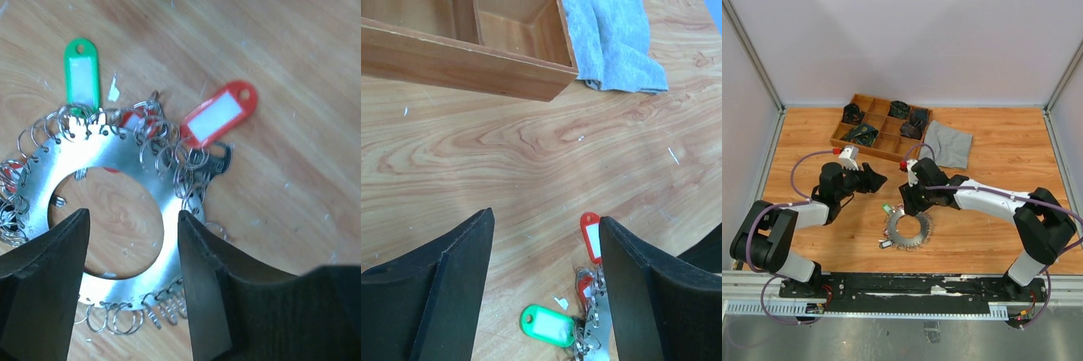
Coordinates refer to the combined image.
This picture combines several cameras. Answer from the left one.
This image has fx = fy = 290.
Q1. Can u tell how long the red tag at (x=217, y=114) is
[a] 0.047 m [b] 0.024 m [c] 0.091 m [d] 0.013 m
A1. [a]

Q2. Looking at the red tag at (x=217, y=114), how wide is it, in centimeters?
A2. 2.2 cm.

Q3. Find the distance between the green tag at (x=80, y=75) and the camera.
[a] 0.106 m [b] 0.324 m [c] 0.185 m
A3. [c]

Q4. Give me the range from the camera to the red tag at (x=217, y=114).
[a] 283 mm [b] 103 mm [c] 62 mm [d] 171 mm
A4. [d]

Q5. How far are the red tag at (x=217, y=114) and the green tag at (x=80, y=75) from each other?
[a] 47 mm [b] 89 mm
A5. [b]

